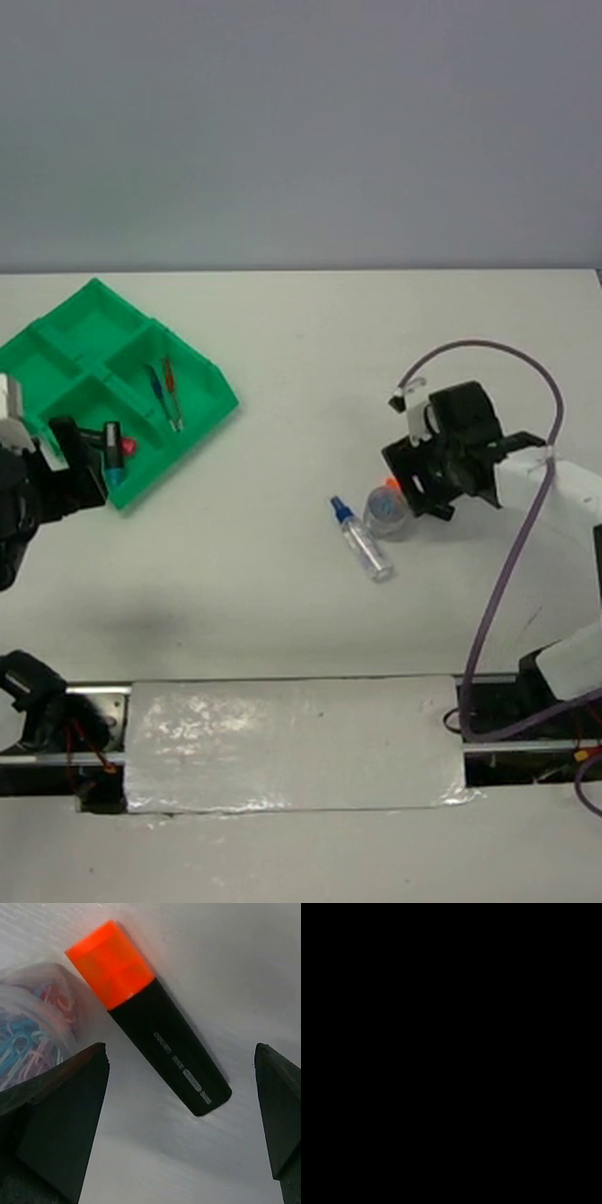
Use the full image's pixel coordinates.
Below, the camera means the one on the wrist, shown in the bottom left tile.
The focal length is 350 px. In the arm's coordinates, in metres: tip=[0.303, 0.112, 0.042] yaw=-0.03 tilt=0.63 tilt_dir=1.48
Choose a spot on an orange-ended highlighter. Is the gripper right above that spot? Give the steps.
Orange-ended highlighter: at (154, 1030)
Going straight down, the gripper lands at: (179, 1037)
Error right in the image: about -0.012 m
Error up in the image: about 0.004 m
Image right, in the arm's axes = (cos(yaw), sin(yaw)) = (cos(-0.03), sin(-0.03)) = (1.000, -0.030)
Image up, in the arm's axes = (-sin(yaw), cos(yaw)) = (0.030, 1.000)
Move = error right * image right + error up * image up = -0.012 * (1.000, -0.030) + 0.004 * (0.030, 1.000) = (-0.012, 0.004) m
Goal = tip + move = (0.303, 0.112) + (-0.012, 0.004) = (0.291, 0.116) m
Length of the move = sqrt((-0.012)^2 + 0.004^2) = 0.013 m
Lined up (within 0.02 m)? 0.013 < 0.02, so yes
